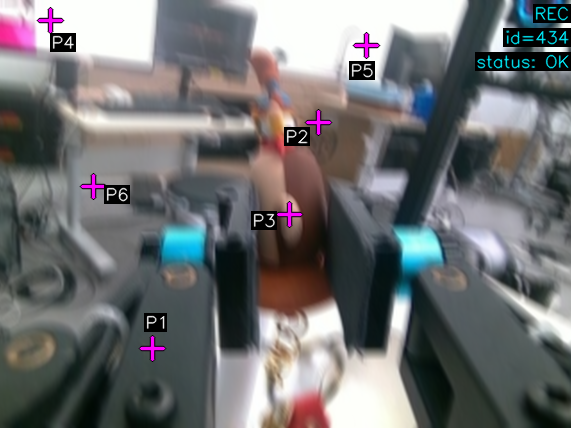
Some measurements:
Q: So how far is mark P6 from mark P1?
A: approximately 8.1 ft
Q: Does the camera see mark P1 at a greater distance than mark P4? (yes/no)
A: no
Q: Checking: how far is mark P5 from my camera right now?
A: approximately 11.6 ft
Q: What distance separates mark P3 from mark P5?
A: approximately 12.5 ft
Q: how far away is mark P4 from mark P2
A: approximately 5.8 ft
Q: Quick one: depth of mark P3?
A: approximately 0.4 ft
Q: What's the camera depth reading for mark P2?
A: approximately 8.8 ft
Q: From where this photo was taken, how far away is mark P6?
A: approximately 7.3 ft
